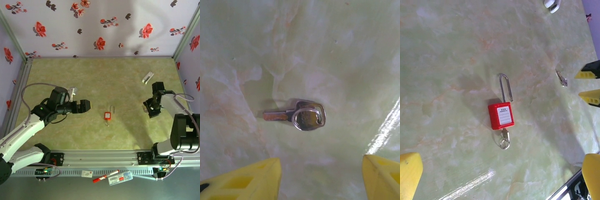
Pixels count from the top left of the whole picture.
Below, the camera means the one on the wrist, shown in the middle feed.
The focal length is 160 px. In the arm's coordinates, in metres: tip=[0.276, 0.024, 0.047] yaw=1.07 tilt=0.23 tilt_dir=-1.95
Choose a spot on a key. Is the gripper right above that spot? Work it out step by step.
Key: pixel (301, 117)
Where the gripper would land: (331, 125)
Gap right in the picture ≈ -0.023 m
Gap up in the picture ≈ 0.007 m
Picture right, in the arm's axes = (cos(yaw), sin(yaw)) = (cos(1.07), sin(1.07)) = (0.480, 0.877)
Picture up, in the arm's axes = (-sin(yaw), cos(yaw)) = (-0.877, 0.480)
Move = gap right * picture right + gap up * picture up = -0.023 * (0.480, 0.877) + 0.007 * (-0.877, 0.480) = (-0.017, -0.017) m
Goal = tip + move = (0.276, 0.024) + (-0.017, -0.017) = (0.259, 0.007) m
Length of the move = sqrt((-0.017)^2 + (-0.017)^2) = 0.024 m
Lined up (within 0.02 m)? 0.024 >= 0.02, so no
